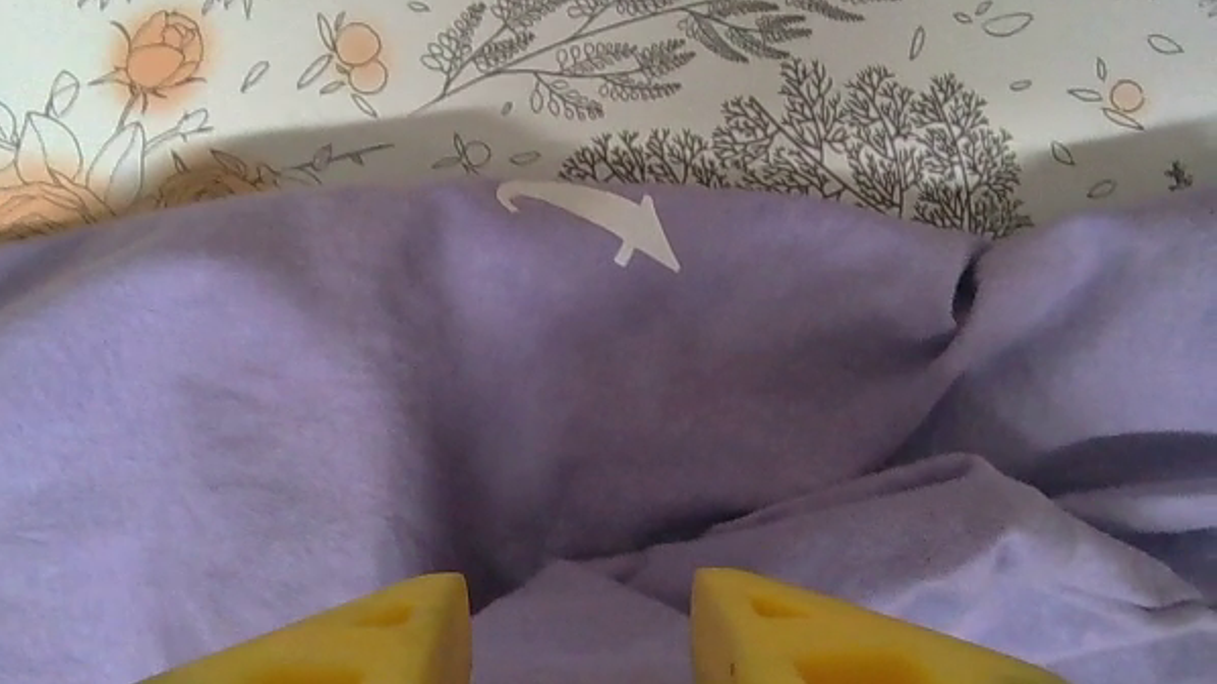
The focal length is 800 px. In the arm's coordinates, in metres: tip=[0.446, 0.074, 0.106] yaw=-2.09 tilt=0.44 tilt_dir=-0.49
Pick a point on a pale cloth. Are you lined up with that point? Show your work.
Pale cloth: at (528, 3)
Where the gripper would land: (582, 472)
Gap right in the picture ~ -0.010 m
Gap up in the picture ~ 0.104 m
Picture right, in the arm's axes = (cos(yaw), sin(yaw)) = (cos(-2.09), sin(-2.09)) = (-0.496, -0.868)
Picture up, in the arm's axes = (-sin(yaw), cos(yaw)) = (0.868, -0.496)
Move = gap right * picture right + gap up * picture up = -0.010 * (-0.496, -0.868) + 0.104 * (0.868, -0.496) = (0.095, -0.043) m
Goal = tip + move = (0.446, 0.074) + (0.095, -0.043) = (0.541, 0.031) m
Distance to move = sqrt(0.095**2 + (-0.043)**2) = 0.104 m
Lined up (within 0.02 m)? 0.104 >= 0.02, so no
